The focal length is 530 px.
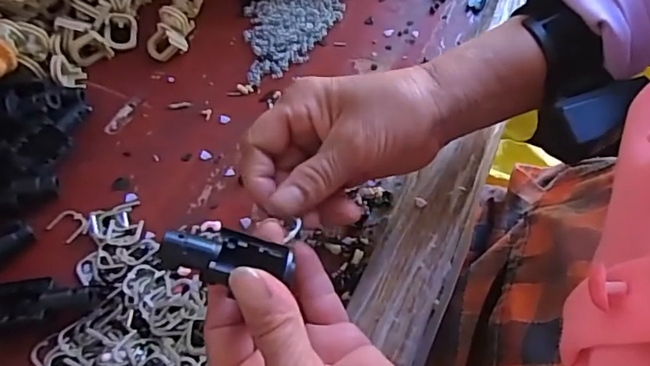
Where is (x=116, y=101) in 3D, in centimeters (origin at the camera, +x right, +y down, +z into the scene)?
(-14.4, -5.8, 39.2)

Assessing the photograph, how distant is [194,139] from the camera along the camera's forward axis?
0.370 m

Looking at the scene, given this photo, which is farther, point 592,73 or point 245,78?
point 245,78

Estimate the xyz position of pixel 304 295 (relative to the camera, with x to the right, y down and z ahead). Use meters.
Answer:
(-0.009, 0.052, 0.256)

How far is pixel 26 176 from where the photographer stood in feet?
1.125

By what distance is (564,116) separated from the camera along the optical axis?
0.268 meters

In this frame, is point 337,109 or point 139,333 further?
point 139,333

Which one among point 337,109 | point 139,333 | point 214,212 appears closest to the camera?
point 337,109

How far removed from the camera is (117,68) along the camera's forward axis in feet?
1.329

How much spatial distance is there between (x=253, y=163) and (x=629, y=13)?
0.700 feet

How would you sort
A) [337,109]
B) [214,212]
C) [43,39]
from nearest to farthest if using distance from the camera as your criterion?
[337,109]
[214,212]
[43,39]

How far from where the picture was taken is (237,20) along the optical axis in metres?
0.430

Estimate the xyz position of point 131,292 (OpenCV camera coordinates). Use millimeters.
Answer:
(-104, 59, 314)

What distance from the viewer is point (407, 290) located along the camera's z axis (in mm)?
292

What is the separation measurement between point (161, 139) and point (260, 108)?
0.222 feet

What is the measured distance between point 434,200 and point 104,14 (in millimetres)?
273

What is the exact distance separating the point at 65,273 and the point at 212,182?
0.094m

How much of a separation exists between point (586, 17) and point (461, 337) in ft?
0.729

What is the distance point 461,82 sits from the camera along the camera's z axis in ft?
0.864

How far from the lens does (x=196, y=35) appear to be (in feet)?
1.382

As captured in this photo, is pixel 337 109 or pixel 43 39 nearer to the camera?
pixel 337 109

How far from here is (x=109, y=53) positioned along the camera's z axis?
0.409 m
